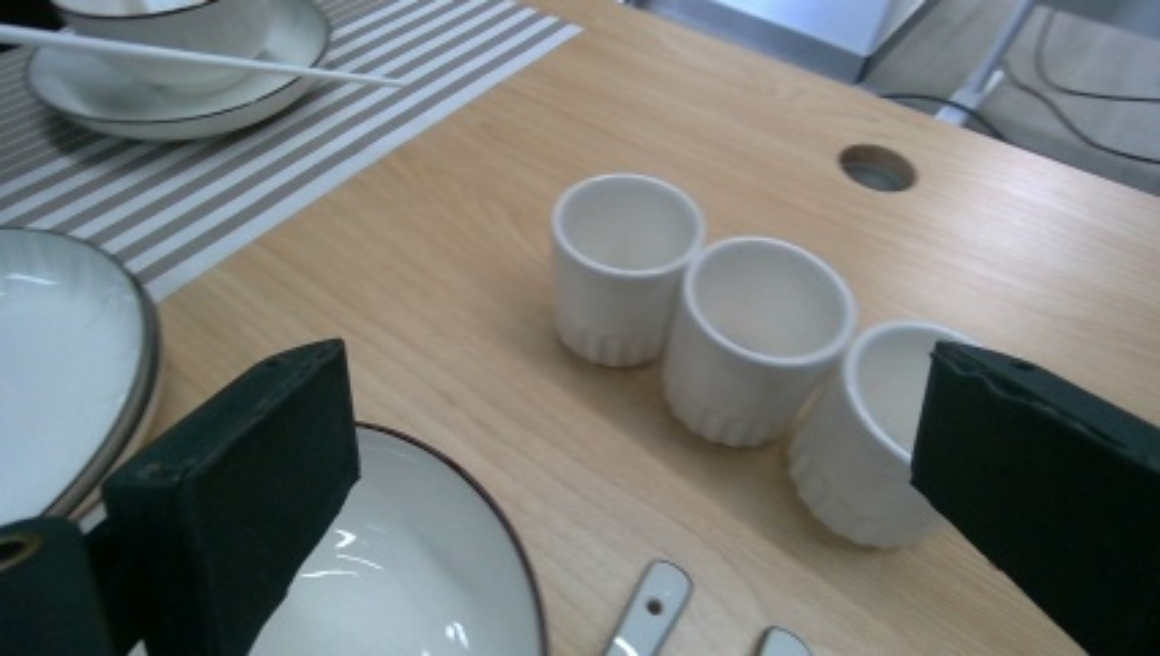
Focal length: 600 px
With the chopstick at column 321, row 75 as reference, answer right or left: where is the cup at column 761, row 321 in the image?
Right.
In the image, is the chopstick at column 321, row 75 up or down from the cup at column 761, row 321?
Up.
width of the cup at column 761, row 321 more than 10 cm? True or false?
False.
